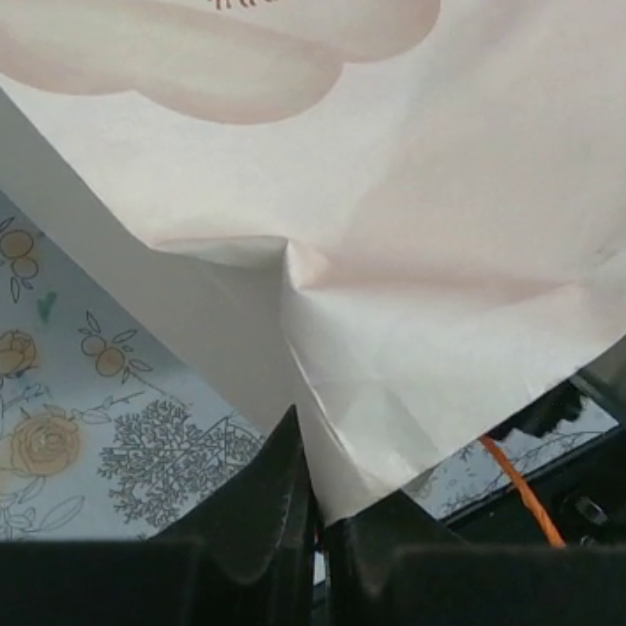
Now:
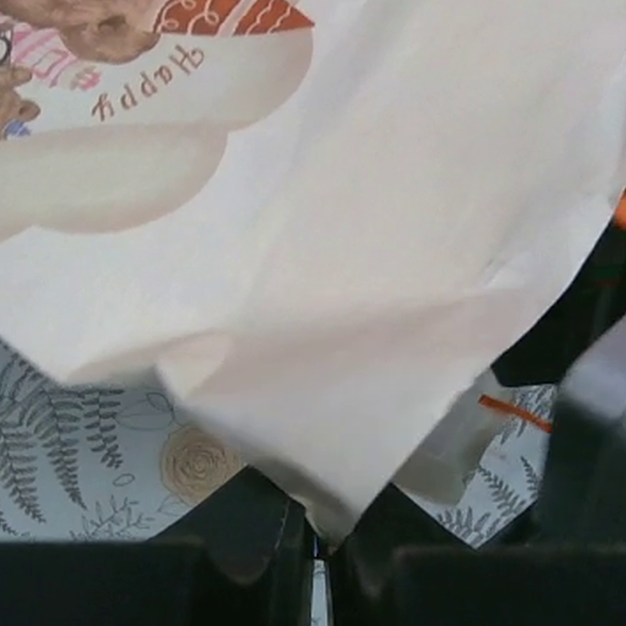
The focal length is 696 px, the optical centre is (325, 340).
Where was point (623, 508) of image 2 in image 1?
moved
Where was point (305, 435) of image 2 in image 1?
moved
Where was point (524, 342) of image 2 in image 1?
moved
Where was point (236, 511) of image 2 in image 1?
on the gripper
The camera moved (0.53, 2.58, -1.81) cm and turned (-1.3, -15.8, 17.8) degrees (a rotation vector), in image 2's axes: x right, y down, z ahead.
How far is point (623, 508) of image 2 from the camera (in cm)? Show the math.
In image 1: it moved, so can't triangulate
Estimated depth ≈ 9.6 cm
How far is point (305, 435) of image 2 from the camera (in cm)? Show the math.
In image 1: it moved, so can't triangulate
Estimated depth ≈ 9.6 cm
